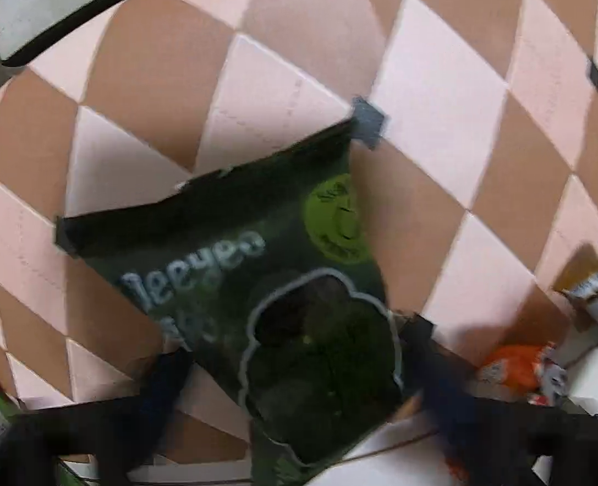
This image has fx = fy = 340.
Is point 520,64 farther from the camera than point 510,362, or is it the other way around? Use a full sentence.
Comparing point 510,362 and point 520,64, the more distant object is point 510,362.
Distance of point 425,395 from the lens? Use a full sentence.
Relative to the camera, point 425,395 sits at a depth of 8.1 cm.
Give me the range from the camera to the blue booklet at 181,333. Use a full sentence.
This image doesn't seem to have a blue booklet in it.
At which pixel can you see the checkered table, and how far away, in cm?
408,52, 8.0 cm
